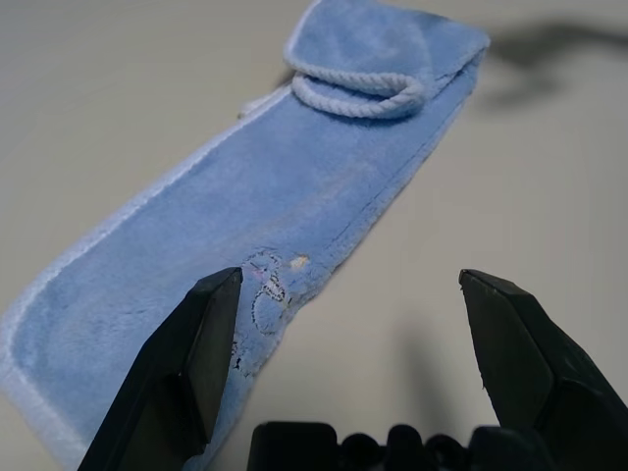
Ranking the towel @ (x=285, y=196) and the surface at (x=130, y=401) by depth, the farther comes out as the towel @ (x=285, y=196).
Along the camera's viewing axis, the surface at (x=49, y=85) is 0.262 m out.
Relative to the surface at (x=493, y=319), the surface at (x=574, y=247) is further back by 0.082 m.
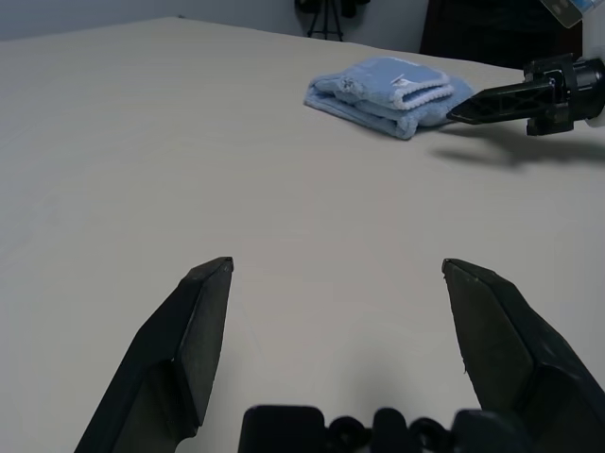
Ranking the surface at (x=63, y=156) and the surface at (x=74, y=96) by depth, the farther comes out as the surface at (x=74, y=96).
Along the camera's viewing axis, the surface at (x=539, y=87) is 0.332 m out.
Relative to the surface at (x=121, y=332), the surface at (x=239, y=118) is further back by 0.252 m.
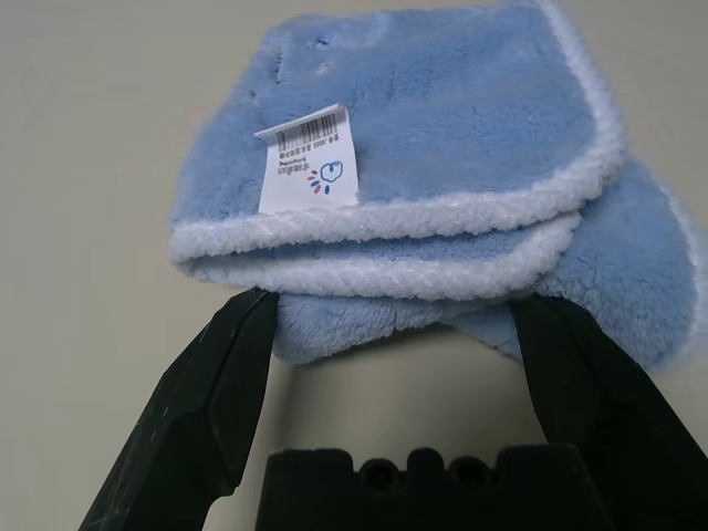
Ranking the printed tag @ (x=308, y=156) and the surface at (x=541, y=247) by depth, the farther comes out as the printed tag @ (x=308, y=156).
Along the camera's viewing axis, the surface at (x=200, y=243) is 0.110 m out.
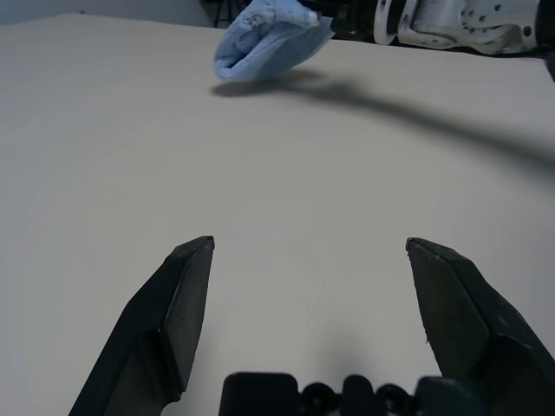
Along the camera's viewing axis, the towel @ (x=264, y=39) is 0.399 m out.
